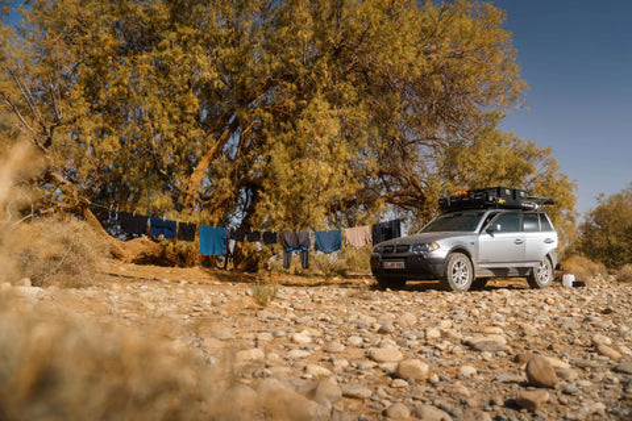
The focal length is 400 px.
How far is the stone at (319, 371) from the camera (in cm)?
335.7
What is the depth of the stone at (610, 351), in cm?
386.7
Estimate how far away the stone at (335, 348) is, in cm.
415.0
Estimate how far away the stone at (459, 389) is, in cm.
303.5
